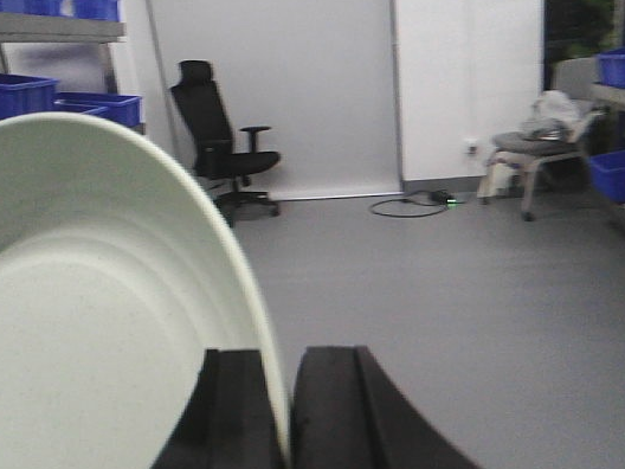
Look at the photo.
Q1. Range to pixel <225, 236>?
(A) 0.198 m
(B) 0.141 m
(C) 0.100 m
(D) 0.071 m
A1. B

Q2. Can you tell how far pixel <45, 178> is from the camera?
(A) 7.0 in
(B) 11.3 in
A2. A

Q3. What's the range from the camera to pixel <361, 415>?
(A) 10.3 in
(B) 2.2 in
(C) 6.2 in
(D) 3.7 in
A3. D

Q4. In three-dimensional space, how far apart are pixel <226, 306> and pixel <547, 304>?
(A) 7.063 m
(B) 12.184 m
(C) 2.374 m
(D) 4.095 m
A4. C

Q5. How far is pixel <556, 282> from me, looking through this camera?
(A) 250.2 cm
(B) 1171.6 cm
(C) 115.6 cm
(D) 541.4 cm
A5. A

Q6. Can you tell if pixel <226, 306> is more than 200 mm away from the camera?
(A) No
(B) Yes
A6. A

